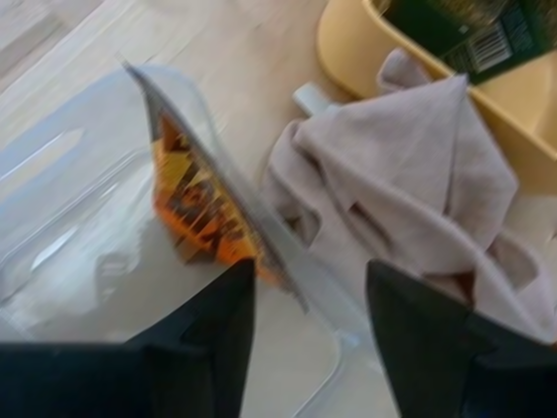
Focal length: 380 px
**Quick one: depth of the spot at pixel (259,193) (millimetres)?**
227

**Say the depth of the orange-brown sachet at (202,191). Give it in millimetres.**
150

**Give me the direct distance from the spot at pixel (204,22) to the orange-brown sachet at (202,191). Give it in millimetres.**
130

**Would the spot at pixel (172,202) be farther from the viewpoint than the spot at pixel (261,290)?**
No.

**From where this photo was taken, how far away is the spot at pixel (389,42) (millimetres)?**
172

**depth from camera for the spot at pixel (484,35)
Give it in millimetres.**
224

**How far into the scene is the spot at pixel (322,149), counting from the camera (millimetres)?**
184

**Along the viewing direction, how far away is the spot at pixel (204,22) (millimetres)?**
225

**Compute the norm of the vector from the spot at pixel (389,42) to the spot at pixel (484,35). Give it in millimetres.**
92

